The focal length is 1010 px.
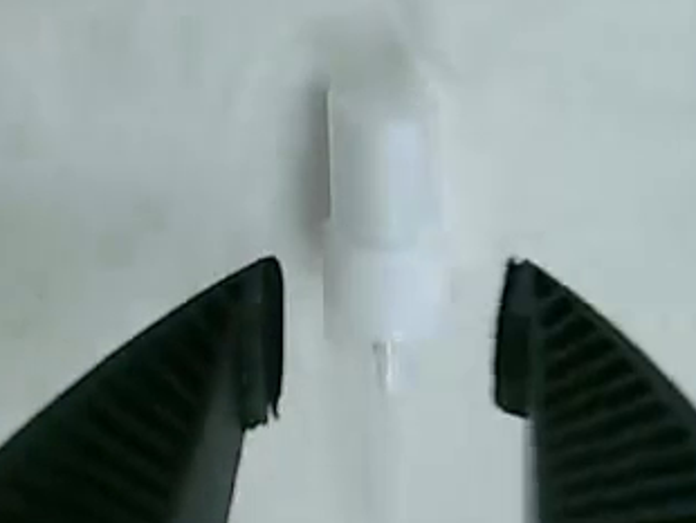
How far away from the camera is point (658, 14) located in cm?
19.8

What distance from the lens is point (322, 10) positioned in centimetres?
19.9

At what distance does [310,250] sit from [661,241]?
0.251ft

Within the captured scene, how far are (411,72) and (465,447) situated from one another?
91mm

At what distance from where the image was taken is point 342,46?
20.2 cm

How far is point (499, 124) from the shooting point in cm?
20.6

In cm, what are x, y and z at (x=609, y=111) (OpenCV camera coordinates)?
(5.4, -3.1, 20.5)

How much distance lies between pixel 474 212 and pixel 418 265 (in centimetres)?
1.7

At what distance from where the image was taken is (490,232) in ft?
0.709

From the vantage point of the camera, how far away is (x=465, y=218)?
216mm

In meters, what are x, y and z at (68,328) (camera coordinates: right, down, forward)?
(-0.061, 0.015, 0.224)

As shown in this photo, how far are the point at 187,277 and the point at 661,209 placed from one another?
0.103 m

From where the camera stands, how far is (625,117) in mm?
206

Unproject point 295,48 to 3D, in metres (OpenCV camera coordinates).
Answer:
(-0.011, -0.043, 0.202)

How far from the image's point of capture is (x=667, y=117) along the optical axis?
0.208 meters

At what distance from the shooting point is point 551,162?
210 mm
